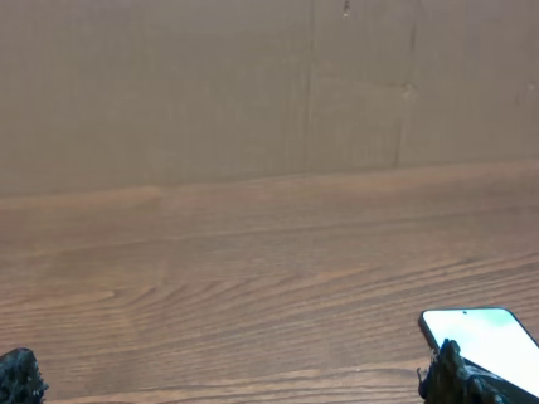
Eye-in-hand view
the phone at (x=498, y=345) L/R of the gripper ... right
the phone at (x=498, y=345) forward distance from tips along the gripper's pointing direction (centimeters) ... 16.6
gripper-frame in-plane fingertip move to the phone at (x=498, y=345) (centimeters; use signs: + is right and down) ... 19.5, 14.3
